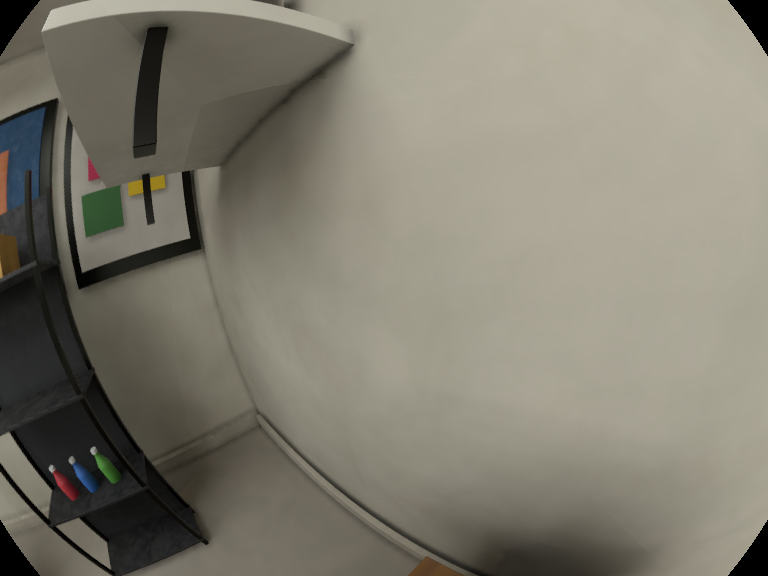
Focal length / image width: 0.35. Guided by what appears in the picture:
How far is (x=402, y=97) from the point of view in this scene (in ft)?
1.036

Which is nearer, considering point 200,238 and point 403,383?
point 403,383

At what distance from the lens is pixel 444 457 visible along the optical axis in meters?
0.484

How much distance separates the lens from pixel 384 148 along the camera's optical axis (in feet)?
1.201

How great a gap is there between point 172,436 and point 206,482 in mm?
398

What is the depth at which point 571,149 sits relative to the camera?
208mm

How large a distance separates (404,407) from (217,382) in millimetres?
1574

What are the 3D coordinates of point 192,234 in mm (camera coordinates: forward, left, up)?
(1292, 1126, 315)

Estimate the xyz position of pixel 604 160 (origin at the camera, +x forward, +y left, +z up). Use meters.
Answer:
(0.188, -0.223, 0.129)

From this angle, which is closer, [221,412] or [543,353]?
[543,353]

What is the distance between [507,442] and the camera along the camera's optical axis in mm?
367

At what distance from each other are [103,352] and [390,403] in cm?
167.5

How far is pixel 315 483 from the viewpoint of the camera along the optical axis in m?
1.191

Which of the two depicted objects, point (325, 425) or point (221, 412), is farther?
point (221, 412)

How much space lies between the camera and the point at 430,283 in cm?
38.8

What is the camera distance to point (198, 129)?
0.489 metres

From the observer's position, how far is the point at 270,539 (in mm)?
817

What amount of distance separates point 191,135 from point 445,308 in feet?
2.449

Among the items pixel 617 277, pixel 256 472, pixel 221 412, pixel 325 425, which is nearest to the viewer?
pixel 617 277

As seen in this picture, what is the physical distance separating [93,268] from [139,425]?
1.004 meters

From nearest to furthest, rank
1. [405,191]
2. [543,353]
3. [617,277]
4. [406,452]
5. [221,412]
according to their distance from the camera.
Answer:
[617,277] → [543,353] → [405,191] → [406,452] → [221,412]

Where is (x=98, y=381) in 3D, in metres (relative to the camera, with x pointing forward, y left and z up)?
(0.619, 1.189, -0.389)

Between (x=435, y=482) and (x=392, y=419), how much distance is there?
0.211 meters
